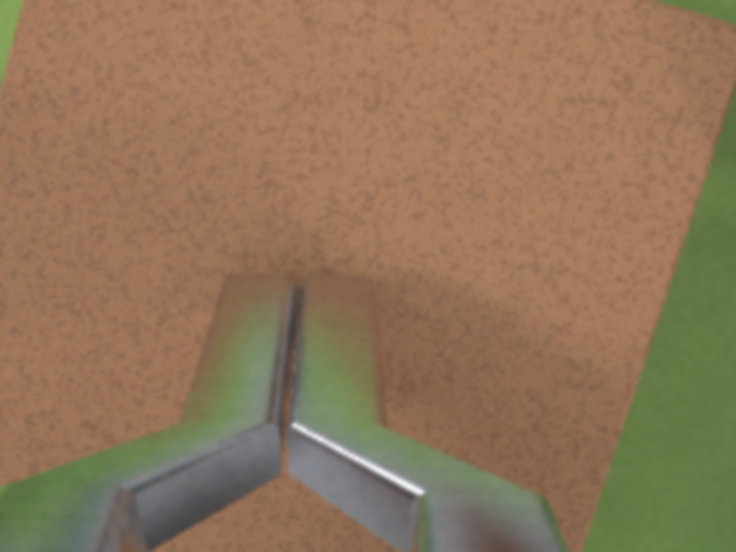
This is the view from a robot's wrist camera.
1. Find the distance between the box @ (305, 151) and the camera.
(1) 65.9 centimetres (2) 30.1 centimetres (3) 144.1 centimetres (4) 13.8 centimetres
(4) 13.8 centimetres
2. What's the camera depth reading for the point at (71, 135)?
(1) 13.9 centimetres (2) 7.2 centimetres
(1) 13.9 centimetres
3. For this image, determine the depth of the point at (29, 238).
(1) 7.8 centimetres (2) 14.2 centimetres
(2) 14.2 centimetres
4. What's the depth to the point at (85, 210)?
(1) 42.9 centimetres (2) 14.1 centimetres (3) 24.6 centimetres (4) 8.1 centimetres
(2) 14.1 centimetres
5. Give me the range from the camera to the point at (586, 199).
(1) 13.8 centimetres (2) 1.8 centimetres (3) 7.0 centimetres (4) 3.6 centimetres
(1) 13.8 centimetres
6. How much distance separates the camera from the point at (40, 65)?
(1) 20.8 centimetres (2) 13.6 centimetres
(2) 13.6 centimetres
7. Roughly how far is the point at (29, 238) from the box @ (305, 151) in the actual scene?
(1) 4.2 centimetres (2) 2.2 centimetres
(1) 4.2 centimetres
